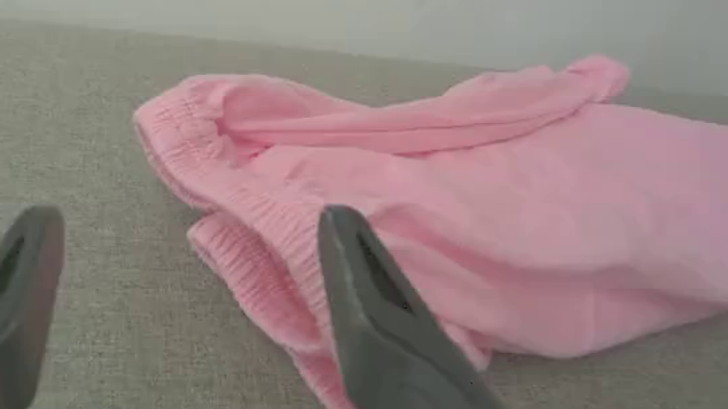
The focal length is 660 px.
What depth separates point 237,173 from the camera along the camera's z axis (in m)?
0.214

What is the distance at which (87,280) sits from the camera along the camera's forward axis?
8.23 inches

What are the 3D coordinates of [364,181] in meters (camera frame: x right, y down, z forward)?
(0.000, -0.008, 0.231)

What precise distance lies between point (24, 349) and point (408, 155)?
209 mm

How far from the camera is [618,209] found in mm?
266

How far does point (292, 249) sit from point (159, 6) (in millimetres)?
396

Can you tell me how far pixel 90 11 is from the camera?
496 mm

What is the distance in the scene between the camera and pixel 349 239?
9.7cm

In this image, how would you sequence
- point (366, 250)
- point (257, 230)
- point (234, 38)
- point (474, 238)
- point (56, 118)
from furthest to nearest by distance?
point (234, 38)
point (56, 118)
point (474, 238)
point (257, 230)
point (366, 250)

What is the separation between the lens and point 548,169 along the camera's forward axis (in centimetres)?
27.7

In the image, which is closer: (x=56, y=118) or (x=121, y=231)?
(x=121, y=231)

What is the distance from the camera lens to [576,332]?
0.242m

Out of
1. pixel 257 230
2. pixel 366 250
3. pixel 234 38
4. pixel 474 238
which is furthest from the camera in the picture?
pixel 234 38

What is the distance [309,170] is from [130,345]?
8.2cm

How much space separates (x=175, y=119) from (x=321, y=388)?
95 millimetres

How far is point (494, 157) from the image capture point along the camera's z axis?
0.281 meters

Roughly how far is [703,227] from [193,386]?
0.195 metres

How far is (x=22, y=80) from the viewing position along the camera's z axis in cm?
29.5

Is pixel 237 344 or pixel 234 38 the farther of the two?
pixel 234 38

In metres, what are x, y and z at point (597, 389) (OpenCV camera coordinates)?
(0.075, 0.061, 0.249)

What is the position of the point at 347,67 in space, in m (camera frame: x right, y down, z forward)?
(-0.011, -0.086, 0.418)

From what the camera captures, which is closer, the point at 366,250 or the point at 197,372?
the point at 366,250

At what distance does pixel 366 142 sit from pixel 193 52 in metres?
0.163
